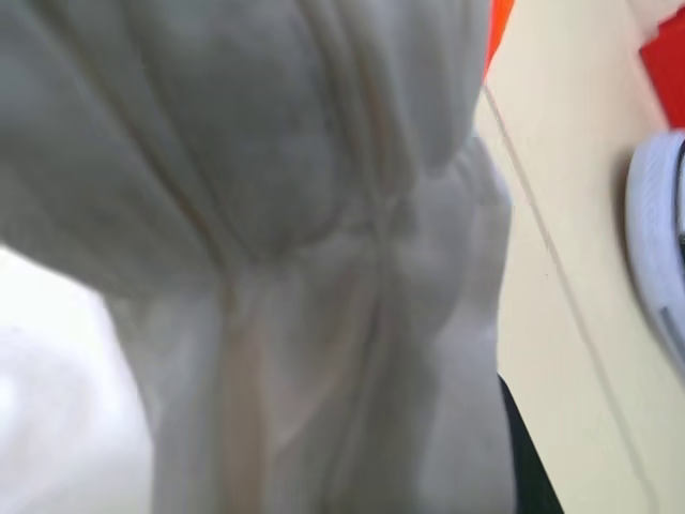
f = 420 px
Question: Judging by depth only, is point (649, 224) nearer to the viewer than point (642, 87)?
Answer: yes

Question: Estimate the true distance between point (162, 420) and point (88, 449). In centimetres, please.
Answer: Estimated: 2.2 cm.

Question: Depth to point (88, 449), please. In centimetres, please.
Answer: The depth is 12.2 cm.

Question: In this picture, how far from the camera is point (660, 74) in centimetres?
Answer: 33.0 cm.

